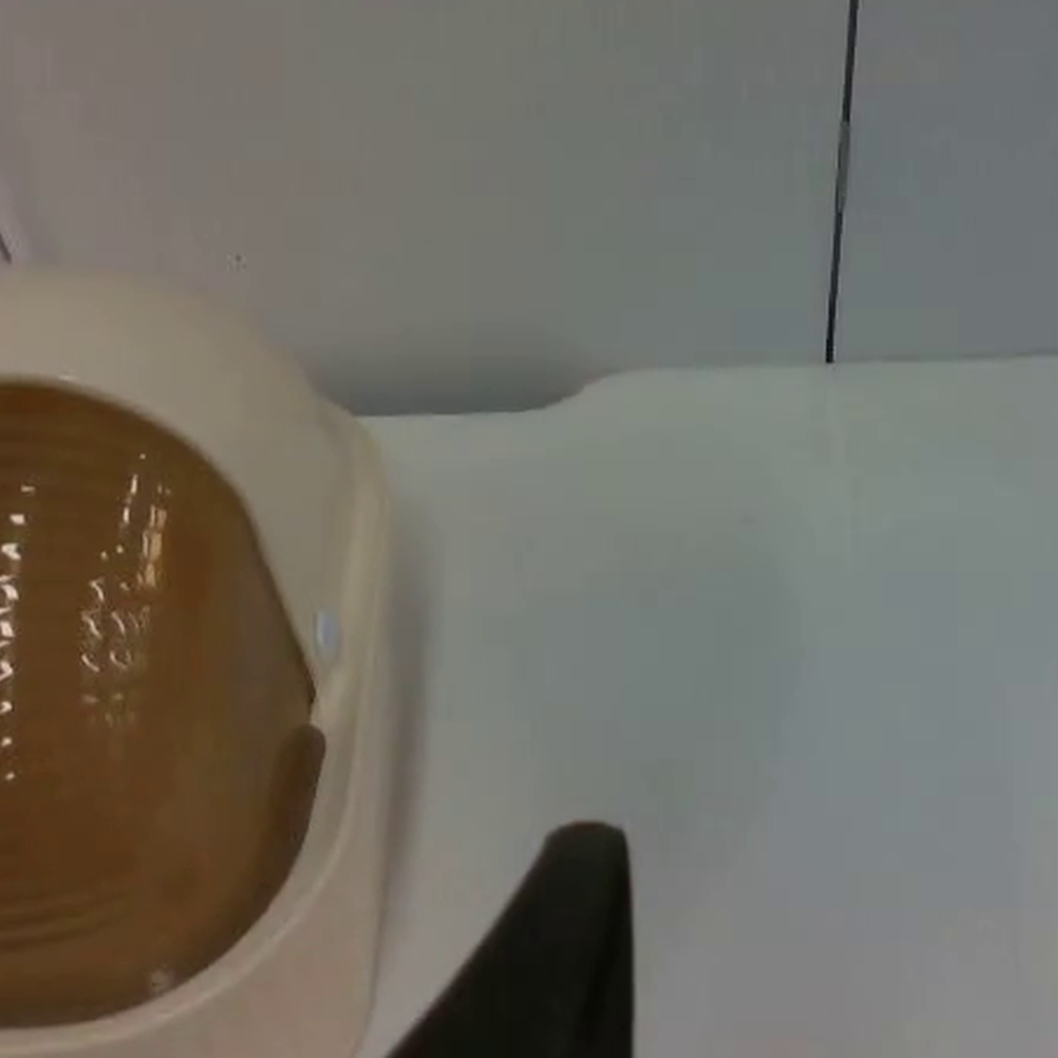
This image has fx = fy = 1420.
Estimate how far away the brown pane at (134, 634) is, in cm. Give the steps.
Real size ≈ 15.5 cm
Edge pixels: (134, 417), (134, 1002)
Apparent size = 1002 - 417 = 585 px
Depth = focal length · real size / apparent size = 1420 · 15.5 / 585 = 37.6 cm
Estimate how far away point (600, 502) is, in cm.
69.0
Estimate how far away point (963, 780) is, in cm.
57.7
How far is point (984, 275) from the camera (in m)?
0.72
